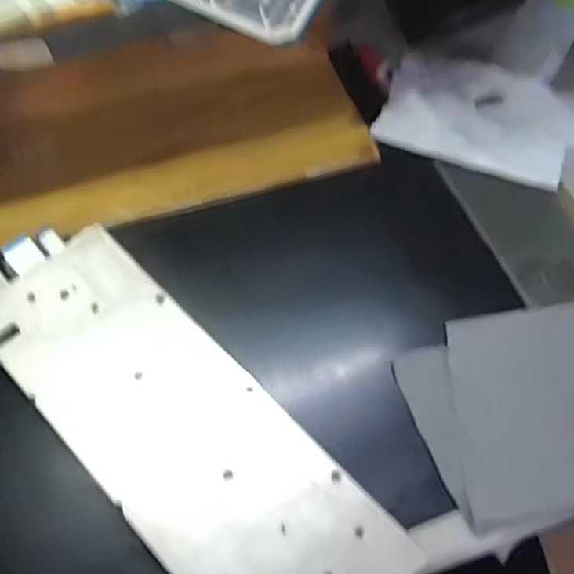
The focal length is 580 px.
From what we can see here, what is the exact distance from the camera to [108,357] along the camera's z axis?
0.431 metres

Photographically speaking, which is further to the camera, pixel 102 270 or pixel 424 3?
pixel 424 3

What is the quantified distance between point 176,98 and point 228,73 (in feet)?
0.204

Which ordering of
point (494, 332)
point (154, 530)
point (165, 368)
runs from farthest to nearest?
point (494, 332) → point (165, 368) → point (154, 530)

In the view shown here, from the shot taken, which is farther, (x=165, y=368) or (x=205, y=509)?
(x=165, y=368)

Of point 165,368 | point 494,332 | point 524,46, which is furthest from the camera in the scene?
point 524,46

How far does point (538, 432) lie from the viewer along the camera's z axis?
457 millimetres

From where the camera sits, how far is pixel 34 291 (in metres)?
0.452

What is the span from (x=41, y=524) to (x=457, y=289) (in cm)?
39.8

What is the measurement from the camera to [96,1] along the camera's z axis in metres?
0.374

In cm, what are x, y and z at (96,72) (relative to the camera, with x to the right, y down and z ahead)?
(-19.5, -21.8, 59.9)

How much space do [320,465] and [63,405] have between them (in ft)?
0.613

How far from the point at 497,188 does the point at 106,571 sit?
1.564 feet

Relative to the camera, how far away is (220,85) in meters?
0.636

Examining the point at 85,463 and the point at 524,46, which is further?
the point at 524,46

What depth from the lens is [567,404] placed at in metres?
0.470

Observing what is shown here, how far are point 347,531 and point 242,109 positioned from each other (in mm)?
454

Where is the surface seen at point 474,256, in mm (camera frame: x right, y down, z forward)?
(175, -28, 544)

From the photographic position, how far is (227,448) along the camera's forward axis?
0.400 meters

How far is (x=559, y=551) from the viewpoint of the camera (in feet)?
3.750

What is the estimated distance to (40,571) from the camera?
39.0 centimetres

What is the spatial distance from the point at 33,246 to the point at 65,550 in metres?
0.234

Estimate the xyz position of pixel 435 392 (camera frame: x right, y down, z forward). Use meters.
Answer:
(0.119, 0.085, 0.463)
